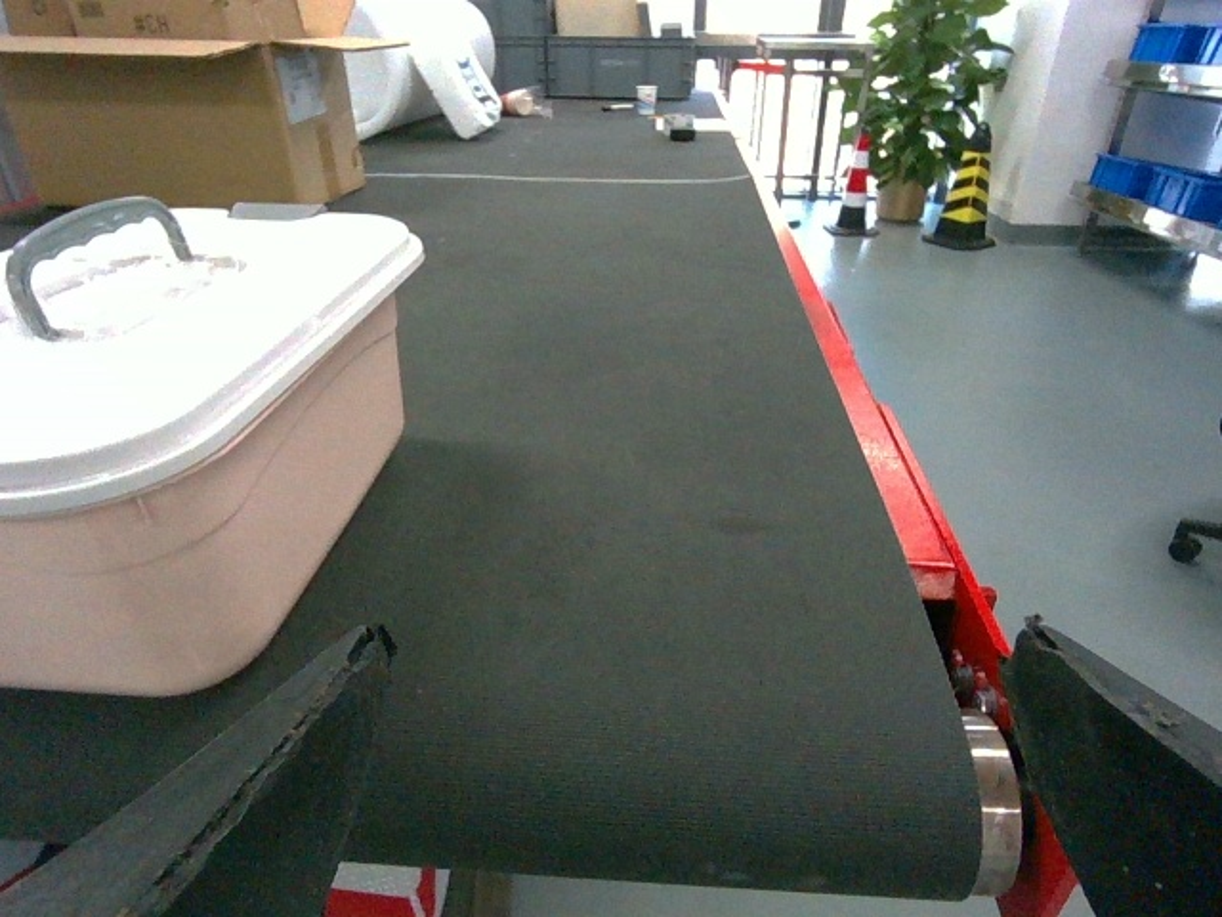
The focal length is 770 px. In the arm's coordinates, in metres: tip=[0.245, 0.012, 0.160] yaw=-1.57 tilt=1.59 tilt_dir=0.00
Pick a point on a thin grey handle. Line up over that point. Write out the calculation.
Thin grey handle: pixel (104, 218)
Spot straight below the gripper: below the image
Offset right in the image ≈ -0.276 m
Offset up in the image ≈ 0.314 m
Image right, in the arm's axes = (cos(yaw), sin(yaw)) = (cos(-1.57), sin(-1.57)) = (0.001, -1.000)
Image up, in the arm's axes = (-sin(yaw), cos(yaw)) = (1.000, 0.001)
Move = offset right · image right + offset up · image up = -0.276 · (0.001, -1.000) + 0.314 · (1.000, 0.001) = (0.314, 0.276) m
Goal = tip + move = (0.245, 0.012) + (0.314, 0.276) = (0.559, 0.288) m
Distance to move = √(0.314² + 0.276²) = 0.418 m
Lined up before the move (within 0.02 m)? 0.418 ≥ 0.02, so no
